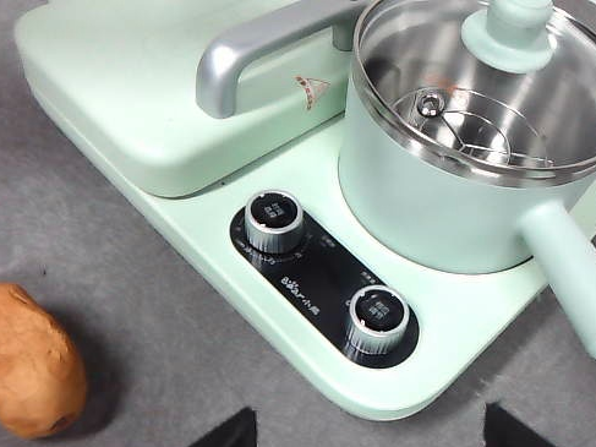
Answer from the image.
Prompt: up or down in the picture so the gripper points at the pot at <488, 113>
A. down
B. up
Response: B

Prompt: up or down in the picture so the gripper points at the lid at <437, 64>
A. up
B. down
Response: A

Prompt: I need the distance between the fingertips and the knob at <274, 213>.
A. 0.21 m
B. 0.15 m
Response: A

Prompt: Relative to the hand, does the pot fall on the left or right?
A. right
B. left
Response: A

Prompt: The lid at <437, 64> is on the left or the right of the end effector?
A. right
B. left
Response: A

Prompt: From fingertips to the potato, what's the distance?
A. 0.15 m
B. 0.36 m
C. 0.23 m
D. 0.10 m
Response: C

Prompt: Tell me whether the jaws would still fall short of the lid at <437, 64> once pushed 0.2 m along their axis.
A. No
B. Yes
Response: B

